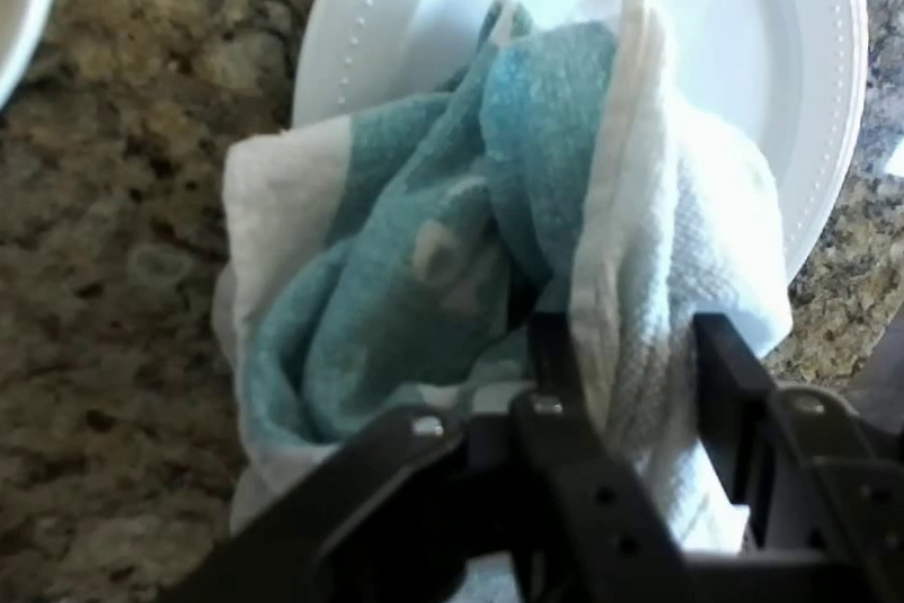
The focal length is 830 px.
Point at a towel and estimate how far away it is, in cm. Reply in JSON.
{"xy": [543, 182], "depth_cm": 15.8}
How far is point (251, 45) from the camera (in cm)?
19.8
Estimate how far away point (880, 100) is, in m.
0.29
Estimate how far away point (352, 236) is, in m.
0.18
